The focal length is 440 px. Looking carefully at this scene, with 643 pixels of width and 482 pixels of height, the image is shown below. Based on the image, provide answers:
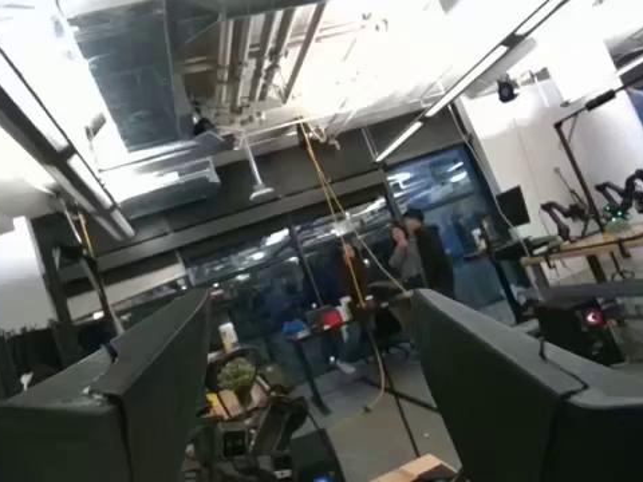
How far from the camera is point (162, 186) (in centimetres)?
429.5

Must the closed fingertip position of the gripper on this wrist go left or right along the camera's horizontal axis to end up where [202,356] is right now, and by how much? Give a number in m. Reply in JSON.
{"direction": "left", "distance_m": 0.026}

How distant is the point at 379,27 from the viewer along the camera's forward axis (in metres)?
3.503

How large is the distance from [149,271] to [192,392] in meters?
5.103

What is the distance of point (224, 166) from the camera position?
202.66 inches

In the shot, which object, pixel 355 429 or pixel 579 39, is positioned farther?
pixel 579 39

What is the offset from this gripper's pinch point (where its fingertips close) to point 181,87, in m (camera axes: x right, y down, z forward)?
(-0.851, -0.949, 2.462)

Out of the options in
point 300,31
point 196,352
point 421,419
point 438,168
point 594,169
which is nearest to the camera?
point 196,352

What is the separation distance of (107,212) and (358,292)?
2706mm

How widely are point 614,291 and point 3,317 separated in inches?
189.50

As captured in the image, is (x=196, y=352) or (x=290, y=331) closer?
(x=196, y=352)

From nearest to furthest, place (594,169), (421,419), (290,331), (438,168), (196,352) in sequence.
(196,352) < (421,419) < (594,169) < (290,331) < (438,168)

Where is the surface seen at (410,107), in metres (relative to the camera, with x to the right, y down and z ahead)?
(1.017, -1.548, 5.187)

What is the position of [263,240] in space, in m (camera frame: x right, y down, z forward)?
(-0.682, -0.008, 4.998)

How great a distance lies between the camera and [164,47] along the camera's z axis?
208.0 cm

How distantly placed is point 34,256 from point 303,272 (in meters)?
2.755

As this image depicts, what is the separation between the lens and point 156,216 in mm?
4951

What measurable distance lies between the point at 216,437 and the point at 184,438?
66.1 centimetres

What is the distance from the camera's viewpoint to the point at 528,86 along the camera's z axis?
522.5cm

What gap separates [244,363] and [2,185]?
2.930 m

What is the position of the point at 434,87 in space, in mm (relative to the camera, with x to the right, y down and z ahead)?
(1196, -1643, 4802)

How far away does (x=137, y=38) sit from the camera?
1957 millimetres

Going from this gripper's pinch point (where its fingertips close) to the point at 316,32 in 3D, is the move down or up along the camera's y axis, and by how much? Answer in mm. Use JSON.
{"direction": "up", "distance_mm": 1545}

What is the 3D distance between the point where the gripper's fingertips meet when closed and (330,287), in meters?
4.883

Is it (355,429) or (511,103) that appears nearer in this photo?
(355,429)

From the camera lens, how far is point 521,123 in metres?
5.136

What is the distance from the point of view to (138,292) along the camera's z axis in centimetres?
474.7
